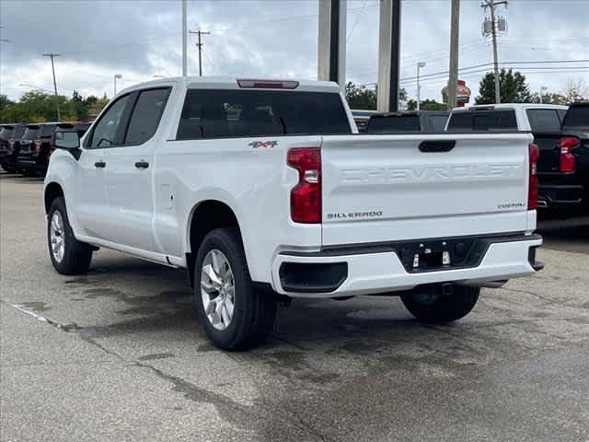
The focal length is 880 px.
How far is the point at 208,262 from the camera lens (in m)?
6.34

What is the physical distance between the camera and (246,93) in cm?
749

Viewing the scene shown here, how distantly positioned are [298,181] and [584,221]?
10978 millimetres

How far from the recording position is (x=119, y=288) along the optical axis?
8781 millimetres

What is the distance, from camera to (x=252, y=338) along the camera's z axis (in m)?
6.03

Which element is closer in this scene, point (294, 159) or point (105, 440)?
point (105, 440)

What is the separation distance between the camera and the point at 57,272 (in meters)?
9.68

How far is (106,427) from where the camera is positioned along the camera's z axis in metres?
4.68

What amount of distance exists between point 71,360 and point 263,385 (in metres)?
1.48

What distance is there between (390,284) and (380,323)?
66.2 inches

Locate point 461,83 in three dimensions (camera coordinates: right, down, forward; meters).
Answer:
(6.06, -4.99, 32.03)

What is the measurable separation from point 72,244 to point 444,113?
37.3ft

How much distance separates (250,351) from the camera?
20.4 feet

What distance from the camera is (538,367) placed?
18.9 feet

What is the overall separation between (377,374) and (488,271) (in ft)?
3.43

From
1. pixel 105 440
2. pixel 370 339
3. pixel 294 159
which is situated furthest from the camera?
pixel 370 339

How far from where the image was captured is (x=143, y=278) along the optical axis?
937cm

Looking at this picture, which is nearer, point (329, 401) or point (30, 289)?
point (329, 401)

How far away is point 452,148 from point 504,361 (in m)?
1.47

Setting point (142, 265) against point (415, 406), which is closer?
point (415, 406)

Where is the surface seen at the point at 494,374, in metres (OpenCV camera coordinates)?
(1.27, 0.98, 5.62)

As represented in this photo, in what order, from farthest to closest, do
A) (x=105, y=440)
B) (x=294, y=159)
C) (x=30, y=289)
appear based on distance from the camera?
(x=30, y=289), (x=294, y=159), (x=105, y=440)

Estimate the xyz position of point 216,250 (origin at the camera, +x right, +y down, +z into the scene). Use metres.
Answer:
(-0.55, 0.21, 6.21)
